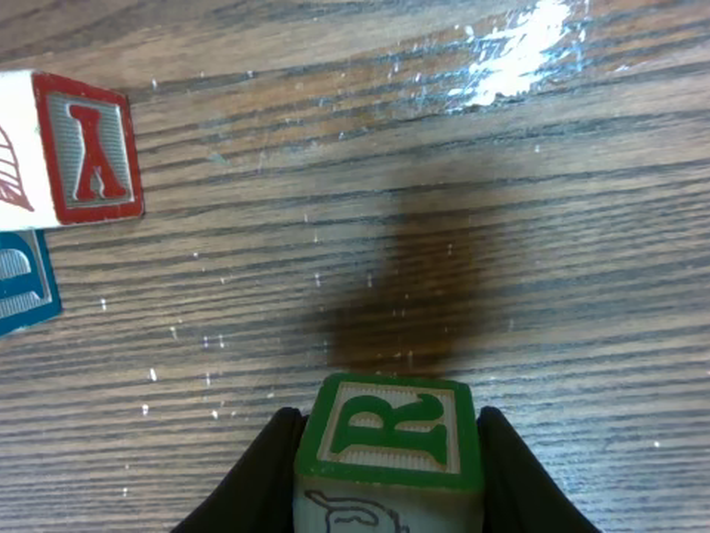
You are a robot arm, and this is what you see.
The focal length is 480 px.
> Work out how far pixel [24, 401] is from the camera's viewpoint. Tell me briefly.
I'd estimate 13.9 centimetres.
> What is the distance between pixel [601, 367] and pixel [543, 369], measured point to point? Tell me briefly.
Somewhere around 1.3 centimetres.
> How much is the distance from pixel [568, 481] to pixel [24, 401]? Tell me briefly.
Estimated: 15.0 centimetres.
